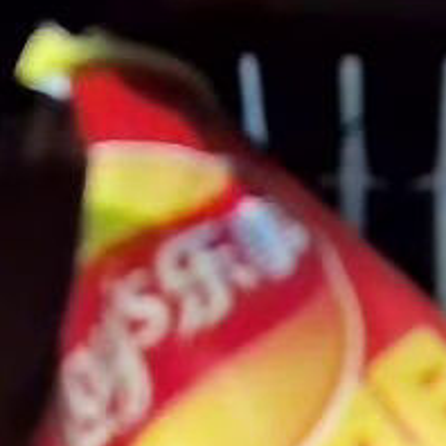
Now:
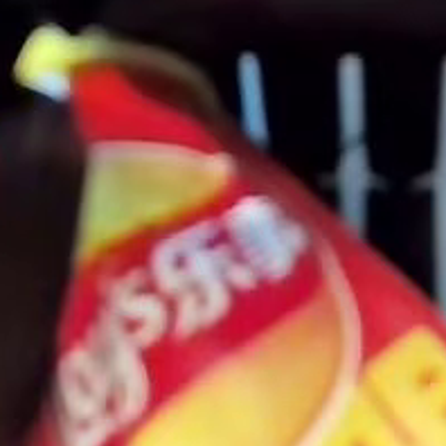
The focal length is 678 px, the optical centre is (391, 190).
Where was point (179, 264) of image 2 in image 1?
moved
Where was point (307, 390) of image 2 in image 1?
moved
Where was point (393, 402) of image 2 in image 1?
moved
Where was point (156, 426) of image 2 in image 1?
moved
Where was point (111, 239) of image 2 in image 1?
moved
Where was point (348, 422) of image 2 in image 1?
moved
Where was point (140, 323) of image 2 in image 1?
moved
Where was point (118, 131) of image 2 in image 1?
moved
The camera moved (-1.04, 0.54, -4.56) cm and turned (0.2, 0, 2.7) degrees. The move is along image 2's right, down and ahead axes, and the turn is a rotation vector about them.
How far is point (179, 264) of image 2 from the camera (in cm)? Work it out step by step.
Match in image 1: it moved, so can't triangulate
Depth by eye ~ 7.8 cm
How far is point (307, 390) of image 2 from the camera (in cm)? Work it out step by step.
Match in image 1: it moved, so can't triangulate
Depth by eye ~ 7.6 cm
